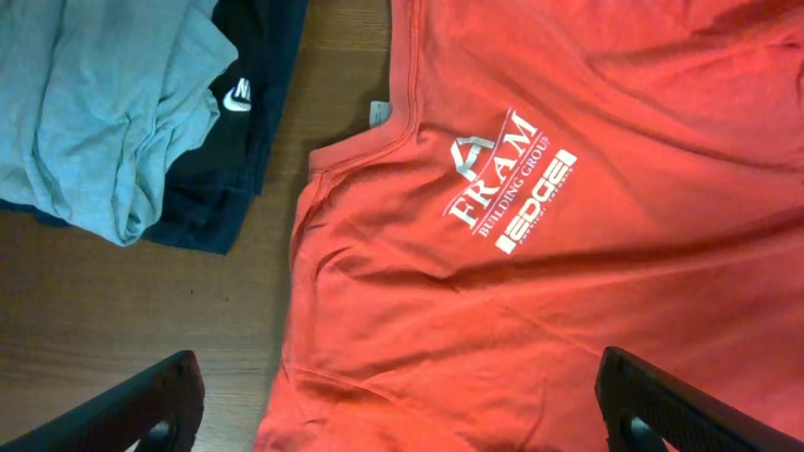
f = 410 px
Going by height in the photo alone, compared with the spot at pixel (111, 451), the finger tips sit higher.
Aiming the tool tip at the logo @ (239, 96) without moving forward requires 11 centimeters to the left and 3 centimeters up.
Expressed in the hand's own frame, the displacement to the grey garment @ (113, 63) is 17 centimeters to the left, 5 centimeters up and 19 centimeters forward.
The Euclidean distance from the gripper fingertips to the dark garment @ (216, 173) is 25 centimeters.
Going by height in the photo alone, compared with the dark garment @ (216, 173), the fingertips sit lower.
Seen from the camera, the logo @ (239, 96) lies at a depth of 29 centimeters.
